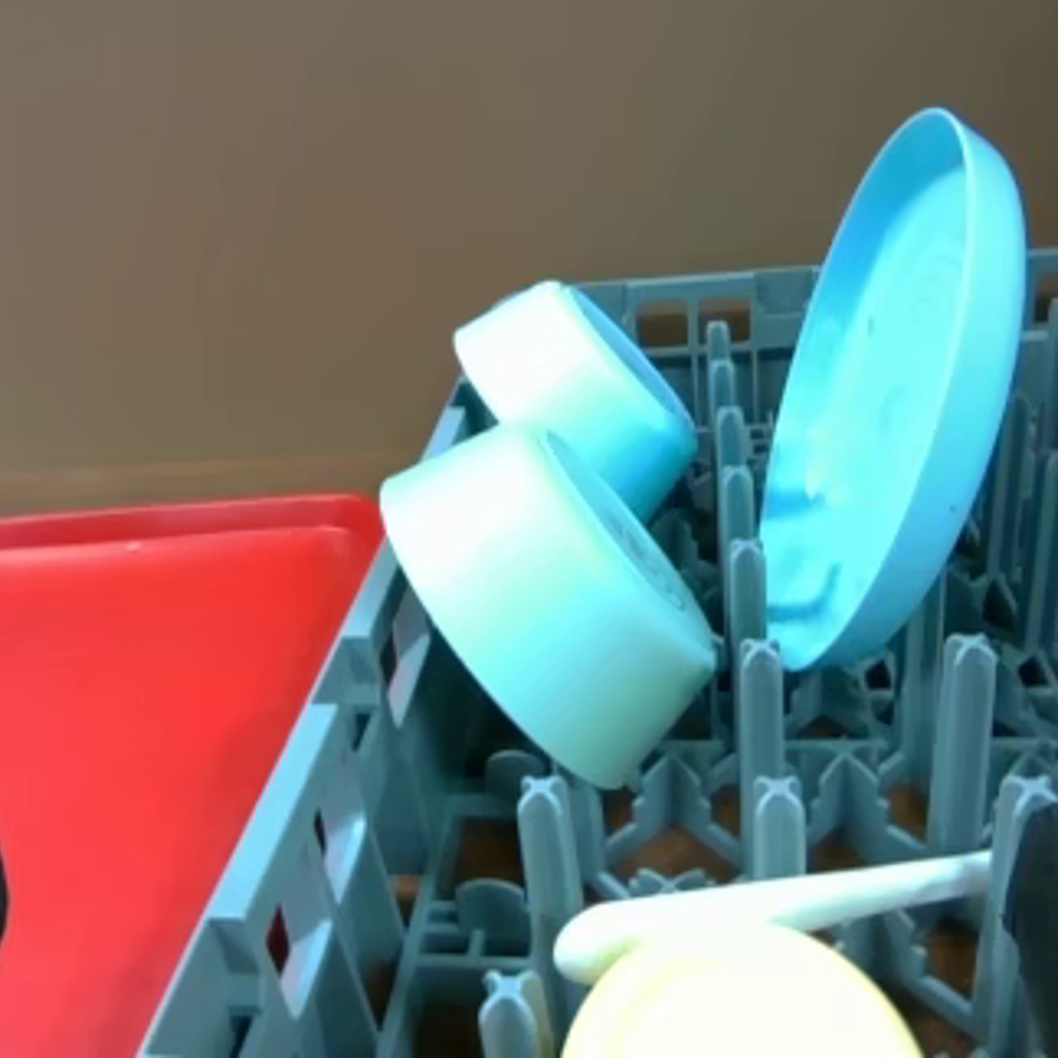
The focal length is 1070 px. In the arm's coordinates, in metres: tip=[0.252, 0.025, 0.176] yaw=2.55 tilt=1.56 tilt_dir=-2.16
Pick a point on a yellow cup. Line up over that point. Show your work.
Yellow cup: pixel (738, 990)
Where the gripper would land: below the picture
Offset right in the picture ≈ 0.027 m
Offset up in the picture ≈ 0.046 m
Picture right, in the arm's axes = (cos(yaw), sin(yaw)) = (cos(2.55), sin(2.55)) = (-0.830, 0.558)
Picture up, in the arm's axes = (-sin(yaw), cos(yaw)) = (-0.558, -0.830)
Move = offset right × picture right + offset up × picture up = 0.027 × (-0.830, 0.558) + 0.046 × (-0.558, -0.830) = (-0.048, -0.023) m
Goal = tip + move = (0.252, 0.025) + (-0.048, -0.023) = (0.204, 0.002) m
Length of the move = √((-0.048)² + (-0.023)²) = 0.053 m
Lined up before moving (within 0.02 m)? 0.053 ≥ 0.02, so no
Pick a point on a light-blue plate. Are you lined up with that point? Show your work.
Light-blue plate: pixel (905, 352)
Where the gripper would land: below the picture
Offset right in the picture ≈ 0.132 m
Offset up in the picture ≈ 0.286 m
Picture right, in the arm's axes = (cos(yaw), sin(yaw)) = (cos(2.55), sin(2.55)) = (-0.830, 0.558)
Picture up, in the arm's axes = (-sin(yaw), cos(yaw)) = (-0.558, -0.830)
Move = offset right × picture right + offset up × picture up = 0.132 × (-0.830, 0.558) + 0.286 × (-0.558, -0.830) = (-0.269, -0.164) m
Goal = tip + move = (0.252, 0.025) + (-0.269, -0.164) = (-0.017, -0.139) m
Length of the move = √((-0.269)² + (-0.164)²) = 0.315 m
Lined up (within 0.02 m)? 0.315 ≥ 0.02, so no
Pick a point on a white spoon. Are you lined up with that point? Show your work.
White spoon: pixel (820, 899)
Where the gripper would land: below the picture
Offset right in the picture ≈ 0.054 m
Offset up in the picture ≈ 0.099 m
Picture right, in the arm's axes = (cos(yaw), sin(yaw)) = (cos(2.55), sin(2.55)) = (-0.830, 0.558)
Picture up, in the arm's axes = (-sin(yaw), cos(yaw)) = (-0.558, -0.830)
Move = offset right × picture right + offset up × picture up = 0.054 × (-0.830, 0.558) + 0.099 × (-0.558, -0.830) = (-0.100, -0.052) m
Goal = tip + move = (0.252, 0.025) + (-0.100, -0.052) = (0.152, -0.027) m
Length of the move = √((-0.100)² + (-0.052)²) = 0.113 m
Lined up (within 0.02 m)? 0.113 ≥ 0.02, so no
